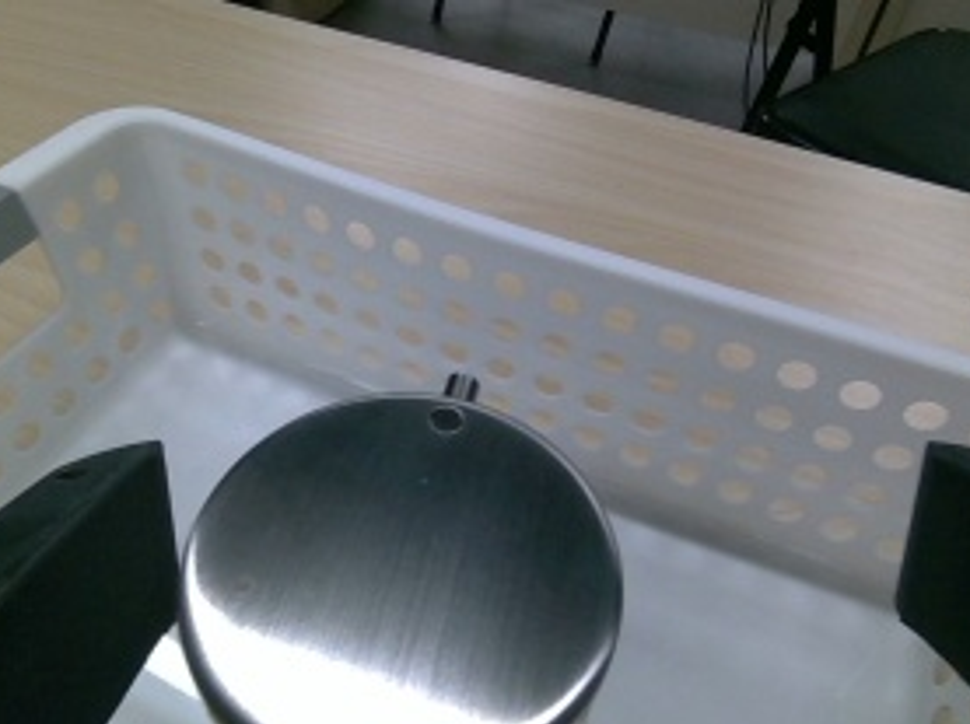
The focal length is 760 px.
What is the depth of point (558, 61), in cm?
178.1
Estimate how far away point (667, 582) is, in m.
0.204
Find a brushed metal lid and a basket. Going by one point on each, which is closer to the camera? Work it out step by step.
Brushed metal lid: at (404, 596), depth ~ 8.4 cm
Basket: at (281, 288), depth ~ 22.6 cm
Compare the depths: 8.4 < 22.6
Closer: brushed metal lid
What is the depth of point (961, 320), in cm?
28.0
